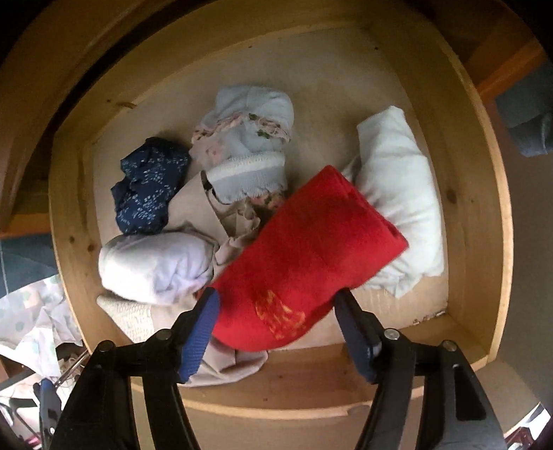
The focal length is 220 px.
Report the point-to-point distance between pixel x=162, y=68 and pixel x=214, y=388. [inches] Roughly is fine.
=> 13 in
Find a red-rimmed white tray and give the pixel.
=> I don't see the red-rimmed white tray anywhere in the frame.
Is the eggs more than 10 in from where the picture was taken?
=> I can't see the eggs here.
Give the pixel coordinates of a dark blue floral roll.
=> x=148, y=186
